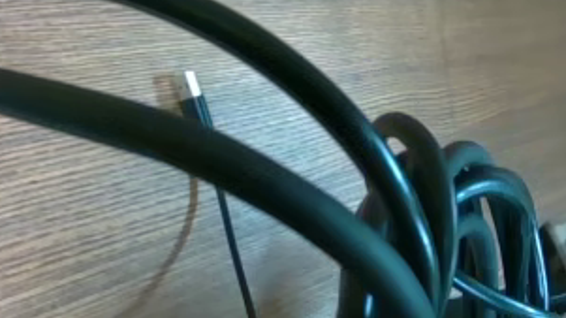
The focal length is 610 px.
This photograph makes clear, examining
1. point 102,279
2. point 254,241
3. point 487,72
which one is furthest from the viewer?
point 487,72

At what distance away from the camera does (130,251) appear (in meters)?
0.283

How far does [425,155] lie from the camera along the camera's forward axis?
0.093 m

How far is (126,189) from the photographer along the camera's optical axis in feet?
0.930

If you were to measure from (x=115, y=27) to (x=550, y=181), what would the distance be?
40.2 centimetres

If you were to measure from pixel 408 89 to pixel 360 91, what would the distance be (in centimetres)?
4.7

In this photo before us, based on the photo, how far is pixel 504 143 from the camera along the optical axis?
479mm

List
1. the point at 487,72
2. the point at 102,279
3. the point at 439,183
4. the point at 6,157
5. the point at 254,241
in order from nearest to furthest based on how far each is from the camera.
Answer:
the point at 439,183 < the point at 6,157 < the point at 102,279 < the point at 254,241 < the point at 487,72

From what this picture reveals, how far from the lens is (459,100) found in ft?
1.453

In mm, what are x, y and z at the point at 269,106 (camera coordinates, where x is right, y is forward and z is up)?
(-6, 335, 29)

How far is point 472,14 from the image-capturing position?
46.2cm

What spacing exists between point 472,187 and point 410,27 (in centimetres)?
32.8

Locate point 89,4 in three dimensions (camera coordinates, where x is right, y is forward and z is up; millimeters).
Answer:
(-83, 279, 67)

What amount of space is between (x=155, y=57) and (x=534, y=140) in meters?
0.353

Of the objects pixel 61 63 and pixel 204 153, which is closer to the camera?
pixel 204 153

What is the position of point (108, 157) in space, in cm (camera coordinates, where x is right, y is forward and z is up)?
(-7.5, 28.0, 0.1)

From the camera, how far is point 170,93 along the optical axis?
300 millimetres

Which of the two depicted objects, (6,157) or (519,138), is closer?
(6,157)

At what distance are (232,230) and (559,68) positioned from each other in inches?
15.16

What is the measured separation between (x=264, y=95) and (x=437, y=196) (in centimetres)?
25.1

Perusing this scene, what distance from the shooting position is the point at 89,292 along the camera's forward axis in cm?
27.1

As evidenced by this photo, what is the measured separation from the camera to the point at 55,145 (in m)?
0.266

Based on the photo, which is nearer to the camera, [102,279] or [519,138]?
[102,279]
